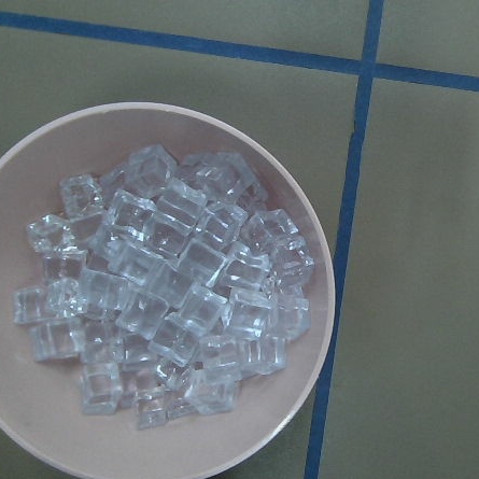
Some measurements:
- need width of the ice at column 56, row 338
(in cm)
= 3.1
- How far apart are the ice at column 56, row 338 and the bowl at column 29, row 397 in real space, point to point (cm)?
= 3.7
